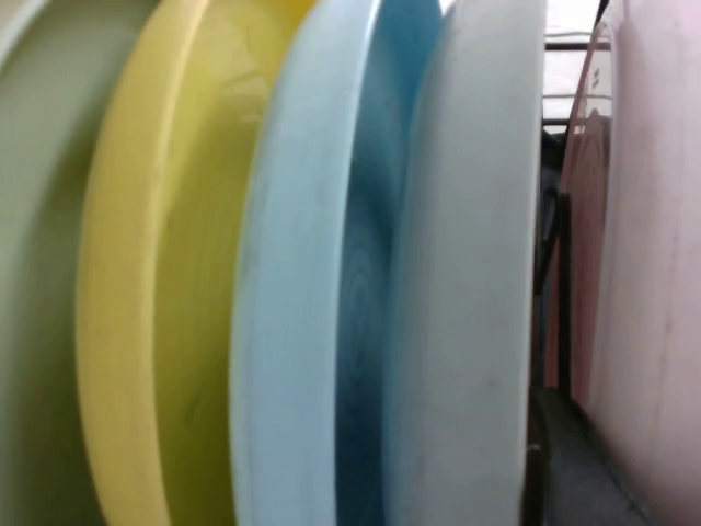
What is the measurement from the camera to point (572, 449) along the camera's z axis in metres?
0.09

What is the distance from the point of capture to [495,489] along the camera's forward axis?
82 mm

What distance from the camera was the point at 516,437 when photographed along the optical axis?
3.25 inches

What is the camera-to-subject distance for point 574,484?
0.08 metres

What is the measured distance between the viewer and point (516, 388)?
8.3 centimetres
